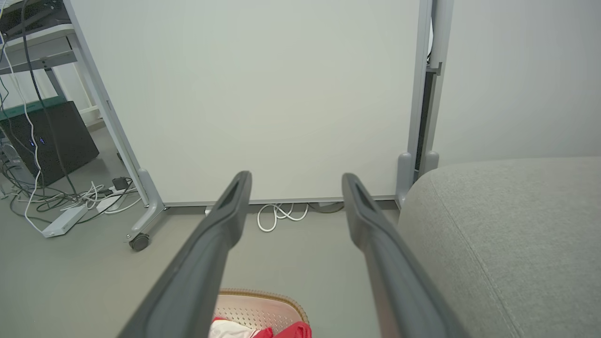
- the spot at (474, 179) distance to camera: 378 mm.
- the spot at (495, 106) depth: 620 mm.
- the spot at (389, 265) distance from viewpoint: 62 mm.
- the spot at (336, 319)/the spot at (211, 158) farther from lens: The spot at (211, 158).
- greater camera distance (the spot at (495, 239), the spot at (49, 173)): The spot at (49, 173).
